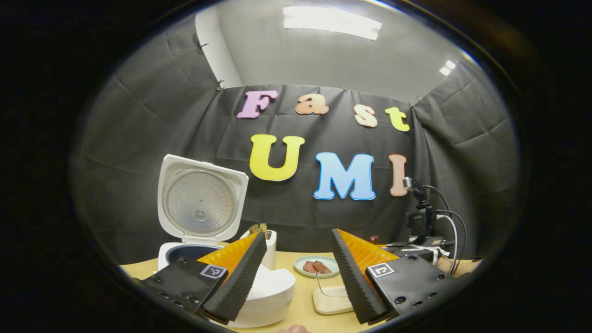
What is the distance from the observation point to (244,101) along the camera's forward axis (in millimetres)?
1015

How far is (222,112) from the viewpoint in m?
0.98

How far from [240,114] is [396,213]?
136.3 cm

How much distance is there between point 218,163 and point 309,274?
855mm

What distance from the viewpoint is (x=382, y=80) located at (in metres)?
1.65

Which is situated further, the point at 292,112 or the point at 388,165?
the point at 292,112

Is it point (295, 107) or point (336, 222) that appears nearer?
point (336, 222)

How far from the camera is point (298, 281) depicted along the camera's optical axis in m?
0.41

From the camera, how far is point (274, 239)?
1.781 ft

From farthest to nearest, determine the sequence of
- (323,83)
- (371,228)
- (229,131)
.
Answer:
1. (323,83)
2. (229,131)
3. (371,228)

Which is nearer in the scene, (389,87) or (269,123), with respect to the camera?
(269,123)

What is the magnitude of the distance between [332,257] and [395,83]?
2.75 metres

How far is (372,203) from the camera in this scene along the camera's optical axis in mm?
811

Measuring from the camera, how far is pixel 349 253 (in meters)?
0.10

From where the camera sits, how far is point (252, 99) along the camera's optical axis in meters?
1.02

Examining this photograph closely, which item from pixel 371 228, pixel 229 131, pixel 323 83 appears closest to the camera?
pixel 371 228

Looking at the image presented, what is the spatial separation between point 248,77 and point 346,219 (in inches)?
109.10

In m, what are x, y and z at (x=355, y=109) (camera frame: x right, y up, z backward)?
(0.438, 0.525, -0.972)

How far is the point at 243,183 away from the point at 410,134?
1.23 meters

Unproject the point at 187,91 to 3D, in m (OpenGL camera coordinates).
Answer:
(-0.807, 0.658, -0.692)

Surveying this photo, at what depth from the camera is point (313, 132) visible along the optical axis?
0.93m

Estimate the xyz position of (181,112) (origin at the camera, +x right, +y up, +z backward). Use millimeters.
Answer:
(-813, 462, -716)

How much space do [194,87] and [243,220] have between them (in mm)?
1176
